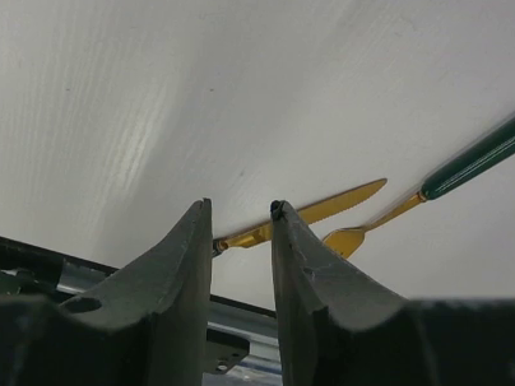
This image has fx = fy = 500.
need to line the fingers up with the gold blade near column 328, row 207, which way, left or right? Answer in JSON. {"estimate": "right"}
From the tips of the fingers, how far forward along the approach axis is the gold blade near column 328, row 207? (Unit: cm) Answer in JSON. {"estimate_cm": 7.9}
